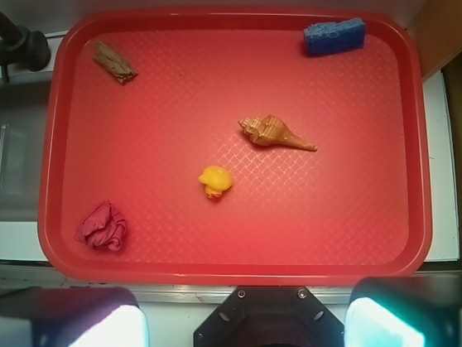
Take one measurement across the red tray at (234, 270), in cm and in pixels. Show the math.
True size ~ 42.7 cm
Edges: (44, 145), (426, 148)
Apparent size = sqrt((426 - 44)**2 + (148 - 145)**2) = 382 px
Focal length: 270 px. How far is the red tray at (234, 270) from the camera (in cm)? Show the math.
Depth = focal length * true size / apparent size = 270 * 42.7 / 382 = 30.2 cm
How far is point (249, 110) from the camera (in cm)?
31.3
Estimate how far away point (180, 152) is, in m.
0.308
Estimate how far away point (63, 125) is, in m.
0.305
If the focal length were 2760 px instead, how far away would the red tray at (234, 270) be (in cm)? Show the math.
Depth = focal length * true size / apparent size = 2760 * 42.7 / 382 = 308.5 cm
